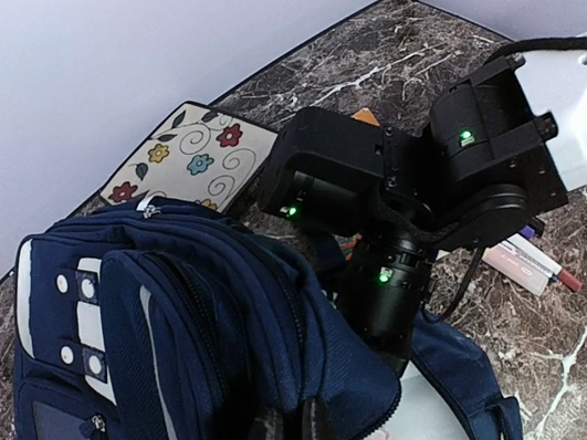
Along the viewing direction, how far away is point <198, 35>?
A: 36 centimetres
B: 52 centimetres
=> B
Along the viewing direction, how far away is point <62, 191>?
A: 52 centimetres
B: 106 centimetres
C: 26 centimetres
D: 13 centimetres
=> A
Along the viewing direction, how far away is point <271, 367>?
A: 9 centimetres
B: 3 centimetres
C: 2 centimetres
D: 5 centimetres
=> A
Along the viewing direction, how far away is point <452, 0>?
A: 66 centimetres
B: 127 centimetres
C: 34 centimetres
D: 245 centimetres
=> A
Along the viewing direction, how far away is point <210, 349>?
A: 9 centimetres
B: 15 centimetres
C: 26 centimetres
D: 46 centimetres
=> A
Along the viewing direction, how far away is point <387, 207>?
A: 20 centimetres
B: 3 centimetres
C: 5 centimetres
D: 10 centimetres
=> A
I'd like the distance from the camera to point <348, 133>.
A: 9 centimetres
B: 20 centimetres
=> B
